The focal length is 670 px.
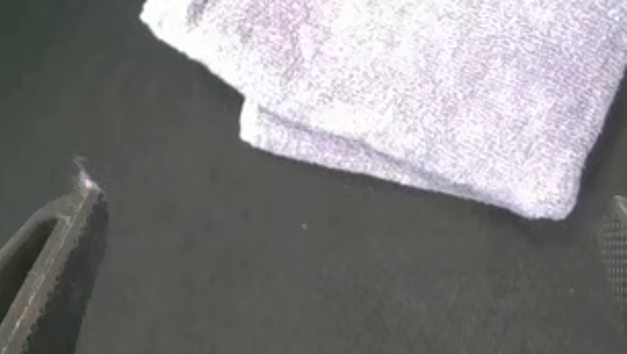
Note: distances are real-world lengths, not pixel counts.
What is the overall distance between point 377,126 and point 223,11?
70 mm

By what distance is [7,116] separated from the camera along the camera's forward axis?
0.316 meters

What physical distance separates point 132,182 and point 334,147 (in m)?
0.098

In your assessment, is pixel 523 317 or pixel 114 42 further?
pixel 114 42

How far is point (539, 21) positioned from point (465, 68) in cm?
3.0

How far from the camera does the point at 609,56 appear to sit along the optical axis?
244mm

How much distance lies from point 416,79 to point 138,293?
15.8cm

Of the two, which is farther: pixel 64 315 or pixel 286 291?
pixel 286 291

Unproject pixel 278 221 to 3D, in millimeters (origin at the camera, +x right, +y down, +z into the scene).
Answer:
(-16, 20, 299)

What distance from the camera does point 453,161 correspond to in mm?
247

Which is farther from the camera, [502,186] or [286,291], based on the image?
[286,291]

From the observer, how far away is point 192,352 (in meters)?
0.299

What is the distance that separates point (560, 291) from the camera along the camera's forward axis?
28.4 centimetres

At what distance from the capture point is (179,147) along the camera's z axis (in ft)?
1.005

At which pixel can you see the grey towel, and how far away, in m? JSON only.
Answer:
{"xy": [422, 23], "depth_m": 0.252}

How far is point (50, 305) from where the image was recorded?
9.9 centimetres

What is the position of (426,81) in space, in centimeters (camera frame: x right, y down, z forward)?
(4.1, -3.4, 24.9)

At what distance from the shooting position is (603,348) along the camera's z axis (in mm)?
280
